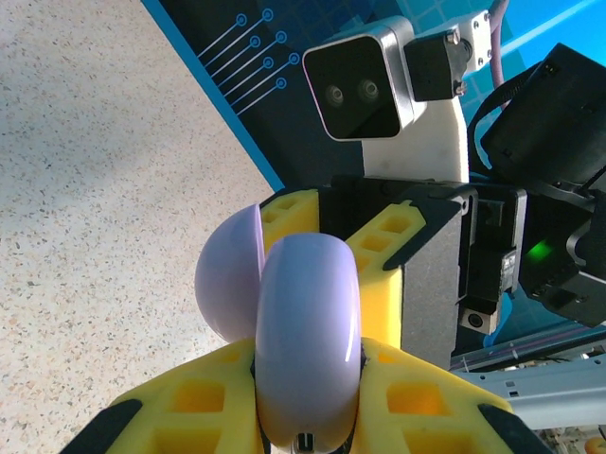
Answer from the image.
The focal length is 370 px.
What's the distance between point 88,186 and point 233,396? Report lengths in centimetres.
31.1cm
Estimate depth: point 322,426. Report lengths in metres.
0.064m
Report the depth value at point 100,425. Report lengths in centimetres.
6.1cm
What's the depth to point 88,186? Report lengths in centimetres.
31.8cm
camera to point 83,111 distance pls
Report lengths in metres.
0.348m
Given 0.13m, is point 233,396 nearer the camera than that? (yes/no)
Yes
